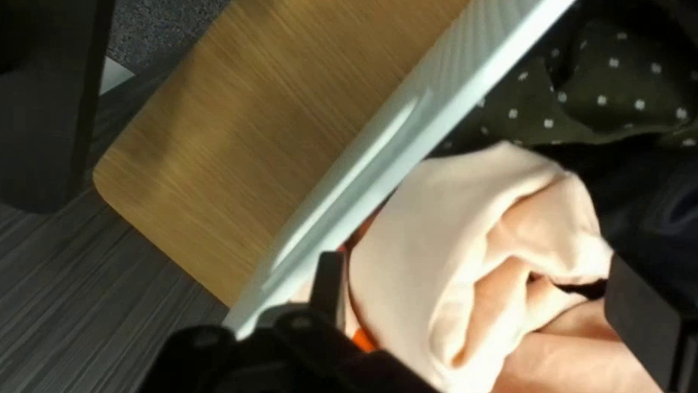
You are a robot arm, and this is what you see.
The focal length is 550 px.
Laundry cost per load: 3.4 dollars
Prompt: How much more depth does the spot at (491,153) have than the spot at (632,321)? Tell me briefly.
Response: In this image, the spot at (491,153) is behind the spot at (632,321) by roughly 10.6cm.

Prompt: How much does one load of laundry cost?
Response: One load of laundry costs 3.4 dollars.

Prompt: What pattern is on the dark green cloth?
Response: It has a scattering of small white spots.

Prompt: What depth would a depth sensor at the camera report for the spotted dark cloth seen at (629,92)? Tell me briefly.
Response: The estimated depth of the spotted dark cloth seen at (629,92) from the camera is 21.0cm.

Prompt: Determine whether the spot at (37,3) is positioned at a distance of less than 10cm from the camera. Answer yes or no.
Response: No.

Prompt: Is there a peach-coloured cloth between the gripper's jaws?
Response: Yes, there is.

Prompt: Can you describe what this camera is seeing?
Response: A black gripper is reaching down to a pale peach cloth that lies beside darker fabric in a white-sided container. Next to the container is a wooden surface with a rounded corner, and a grey streaked floor shows below it.

